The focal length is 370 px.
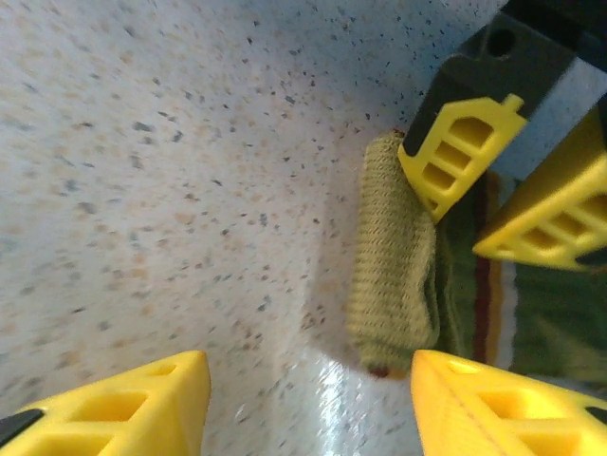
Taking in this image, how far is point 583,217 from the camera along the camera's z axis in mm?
101

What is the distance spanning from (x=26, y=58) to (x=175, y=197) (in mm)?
55

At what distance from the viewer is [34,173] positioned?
0.100 metres

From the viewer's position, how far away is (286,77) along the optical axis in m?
0.140

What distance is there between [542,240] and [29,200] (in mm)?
153

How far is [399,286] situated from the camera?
11.9cm

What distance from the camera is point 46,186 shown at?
101 millimetres

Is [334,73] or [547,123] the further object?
[547,123]

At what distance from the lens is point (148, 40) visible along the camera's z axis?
0.119 m

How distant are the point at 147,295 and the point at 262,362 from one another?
0.136 feet

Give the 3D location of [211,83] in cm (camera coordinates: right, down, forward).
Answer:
(-3.2, -5.1, 12.7)

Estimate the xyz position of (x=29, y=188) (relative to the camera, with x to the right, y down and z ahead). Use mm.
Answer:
(-74, -12, 99)

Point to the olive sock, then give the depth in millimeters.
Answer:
[394, 256], 121 millimeters

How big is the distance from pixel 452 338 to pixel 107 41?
15.5 cm

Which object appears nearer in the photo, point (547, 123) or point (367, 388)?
point (367, 388)

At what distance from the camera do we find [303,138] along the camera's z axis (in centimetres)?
13.9

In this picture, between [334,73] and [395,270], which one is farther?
[334,73]

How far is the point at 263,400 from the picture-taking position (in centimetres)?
11.7
